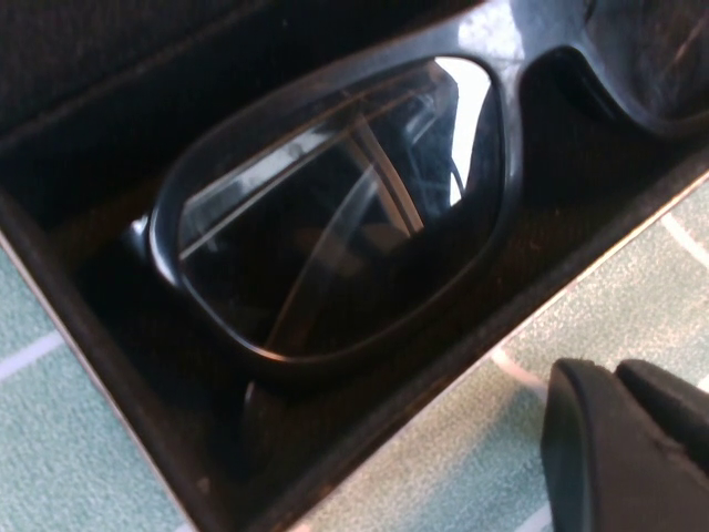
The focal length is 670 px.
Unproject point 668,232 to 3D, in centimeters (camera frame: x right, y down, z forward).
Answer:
(6.4, -0.9, 13.7)

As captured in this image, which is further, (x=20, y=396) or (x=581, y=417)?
(x=20, y=396)

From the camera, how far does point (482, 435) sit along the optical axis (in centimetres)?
12.2

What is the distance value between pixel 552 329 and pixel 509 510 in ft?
0.112

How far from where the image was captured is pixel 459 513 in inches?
4.64

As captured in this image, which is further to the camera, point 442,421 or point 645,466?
point 442,421

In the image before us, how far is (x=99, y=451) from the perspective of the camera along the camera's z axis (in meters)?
0.113

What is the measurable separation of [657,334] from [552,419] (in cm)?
3.8

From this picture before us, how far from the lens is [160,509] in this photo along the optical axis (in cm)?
11.2

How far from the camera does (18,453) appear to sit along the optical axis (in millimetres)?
111

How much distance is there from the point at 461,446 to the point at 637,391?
3.4cm

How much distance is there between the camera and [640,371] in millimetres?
108

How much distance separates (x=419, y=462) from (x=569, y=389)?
0.032m

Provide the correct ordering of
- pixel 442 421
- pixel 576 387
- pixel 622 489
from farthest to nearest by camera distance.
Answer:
1. pixel 442 421
2. pixel 576 387
3. pixel 622 489

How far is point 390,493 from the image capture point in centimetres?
11.7

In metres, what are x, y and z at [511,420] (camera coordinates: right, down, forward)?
(0.029, 0.027, 0.123)

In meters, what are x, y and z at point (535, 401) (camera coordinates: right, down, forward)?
(0.034, 0.023, 0.125)

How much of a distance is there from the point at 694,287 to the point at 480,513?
0.063 m

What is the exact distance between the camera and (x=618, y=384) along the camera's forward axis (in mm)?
102

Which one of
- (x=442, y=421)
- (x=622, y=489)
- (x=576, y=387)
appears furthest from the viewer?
(x=442, y=421)

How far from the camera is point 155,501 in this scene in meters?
0.112

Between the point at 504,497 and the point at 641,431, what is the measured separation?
39 millimetres
